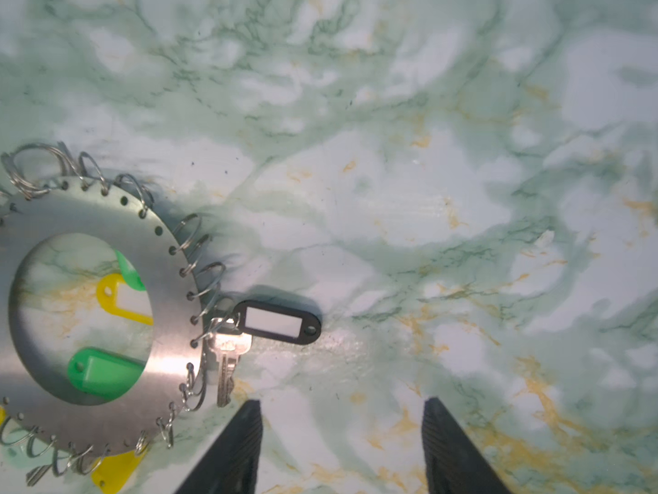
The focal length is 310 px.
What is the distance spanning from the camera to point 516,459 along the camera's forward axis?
182mm

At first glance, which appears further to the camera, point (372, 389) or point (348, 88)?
point (372, 389)

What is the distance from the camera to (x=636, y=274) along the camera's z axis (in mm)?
161

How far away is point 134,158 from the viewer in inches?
6.47

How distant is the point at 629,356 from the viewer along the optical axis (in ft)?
0.554

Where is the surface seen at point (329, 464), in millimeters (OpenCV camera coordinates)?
(1, 123, 188)

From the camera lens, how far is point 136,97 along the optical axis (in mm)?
159

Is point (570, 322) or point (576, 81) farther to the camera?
point (570, 322)

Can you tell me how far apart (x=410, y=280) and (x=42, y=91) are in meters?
0.212

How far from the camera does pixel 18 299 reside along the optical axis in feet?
0.593

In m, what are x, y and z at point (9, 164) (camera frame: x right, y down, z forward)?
(-0.166, -0.040, 0.166)

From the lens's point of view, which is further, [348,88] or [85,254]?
[85,254]

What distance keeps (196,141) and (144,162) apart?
1.19 inches

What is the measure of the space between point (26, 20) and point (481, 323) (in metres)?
0.276

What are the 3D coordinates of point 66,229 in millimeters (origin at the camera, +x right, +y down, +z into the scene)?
(-137, -9, 167)

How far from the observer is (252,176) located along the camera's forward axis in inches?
6.40

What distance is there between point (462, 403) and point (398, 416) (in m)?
0.038

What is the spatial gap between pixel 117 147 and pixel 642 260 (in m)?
0.286

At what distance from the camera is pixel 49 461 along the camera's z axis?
0.643 feet

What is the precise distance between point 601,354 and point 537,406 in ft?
0.148

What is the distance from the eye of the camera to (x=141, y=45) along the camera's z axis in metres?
0.155
